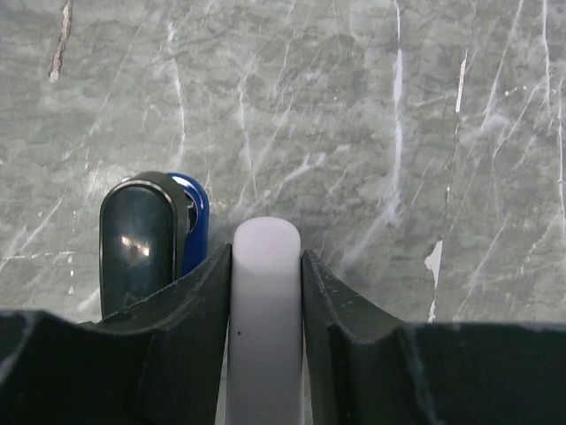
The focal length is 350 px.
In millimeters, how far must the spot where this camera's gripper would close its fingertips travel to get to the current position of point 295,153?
70

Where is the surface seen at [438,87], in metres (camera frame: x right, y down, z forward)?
(0.093, -0.076, 0.205)

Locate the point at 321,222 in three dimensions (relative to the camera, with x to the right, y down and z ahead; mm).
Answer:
(22, 4, 195)

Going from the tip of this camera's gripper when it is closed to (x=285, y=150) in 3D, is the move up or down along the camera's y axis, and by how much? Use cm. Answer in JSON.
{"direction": "up", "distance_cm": 5.3}

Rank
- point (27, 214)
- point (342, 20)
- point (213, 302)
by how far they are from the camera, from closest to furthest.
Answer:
point (213, 302)
point (27, 214)
point (342, 20)

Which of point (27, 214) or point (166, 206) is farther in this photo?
point (27, 214)

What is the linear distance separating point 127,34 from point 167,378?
184 mm

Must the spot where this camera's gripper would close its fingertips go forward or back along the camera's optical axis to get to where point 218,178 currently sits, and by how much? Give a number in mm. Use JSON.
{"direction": "forward", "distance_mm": 39}

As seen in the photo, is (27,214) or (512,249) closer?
(27,214)

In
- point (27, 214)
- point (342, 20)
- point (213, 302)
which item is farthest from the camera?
point (342, 20)

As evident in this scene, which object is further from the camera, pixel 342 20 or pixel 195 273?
pixel 342 20

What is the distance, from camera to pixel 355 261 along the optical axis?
0.646 ft

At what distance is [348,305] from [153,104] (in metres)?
0.154

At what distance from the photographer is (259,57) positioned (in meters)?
0.192

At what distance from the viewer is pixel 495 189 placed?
0.684 feet

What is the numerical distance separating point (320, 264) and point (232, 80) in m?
0.122

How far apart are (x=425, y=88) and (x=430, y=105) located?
0.41 inches

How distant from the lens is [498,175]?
209 millimetres

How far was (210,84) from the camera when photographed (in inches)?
7.43

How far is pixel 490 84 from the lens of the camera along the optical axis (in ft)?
0.687

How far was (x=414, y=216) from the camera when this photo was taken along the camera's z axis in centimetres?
20.2

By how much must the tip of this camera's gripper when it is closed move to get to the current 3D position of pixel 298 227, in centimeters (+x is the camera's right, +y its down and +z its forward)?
(1.5, -1.1, 4.4)

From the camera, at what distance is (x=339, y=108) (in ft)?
0.648

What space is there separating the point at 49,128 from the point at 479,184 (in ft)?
0.798

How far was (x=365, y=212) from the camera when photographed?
19.8cm

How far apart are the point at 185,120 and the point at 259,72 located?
0.049 meters

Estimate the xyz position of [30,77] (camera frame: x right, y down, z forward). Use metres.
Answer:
(-0.130, -0.071, 0.177)
